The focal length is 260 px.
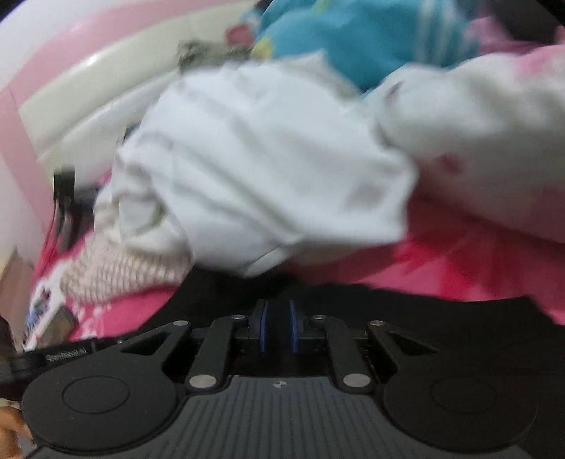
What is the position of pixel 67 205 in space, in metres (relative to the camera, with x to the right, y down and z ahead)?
(-0.410, -0.072, 0.385)

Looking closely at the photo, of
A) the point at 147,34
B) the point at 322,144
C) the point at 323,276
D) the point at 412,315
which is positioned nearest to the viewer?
the point at 412,315

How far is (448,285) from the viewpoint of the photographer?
6.56 inches

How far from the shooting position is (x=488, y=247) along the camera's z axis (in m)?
0.17

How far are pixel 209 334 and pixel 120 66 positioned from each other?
886 millimetres

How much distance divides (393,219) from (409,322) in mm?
72

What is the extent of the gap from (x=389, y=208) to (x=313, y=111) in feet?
0.29

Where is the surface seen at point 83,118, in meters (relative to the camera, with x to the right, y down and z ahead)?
(-0.585, -0.368, 0.560)

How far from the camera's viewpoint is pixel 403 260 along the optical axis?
0.20 meters

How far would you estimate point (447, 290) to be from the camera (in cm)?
16.4

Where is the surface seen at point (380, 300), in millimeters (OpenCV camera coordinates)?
(62, 36, 153)

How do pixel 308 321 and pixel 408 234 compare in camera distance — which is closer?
pixel 308 321

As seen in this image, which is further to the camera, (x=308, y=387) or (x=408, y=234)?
(x=408, y=234)

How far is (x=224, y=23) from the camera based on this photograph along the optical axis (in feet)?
2.25

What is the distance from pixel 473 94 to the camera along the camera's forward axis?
0.11 meters

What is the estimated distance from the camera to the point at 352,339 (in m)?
0.08

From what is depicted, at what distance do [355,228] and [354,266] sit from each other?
0.168 ft

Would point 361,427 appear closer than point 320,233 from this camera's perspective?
Yes

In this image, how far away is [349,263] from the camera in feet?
0.69

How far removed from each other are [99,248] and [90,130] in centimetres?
54.8

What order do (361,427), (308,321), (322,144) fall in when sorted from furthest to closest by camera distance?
(322,144), (308,321), (361,427)

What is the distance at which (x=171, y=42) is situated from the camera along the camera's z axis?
625 millimetres
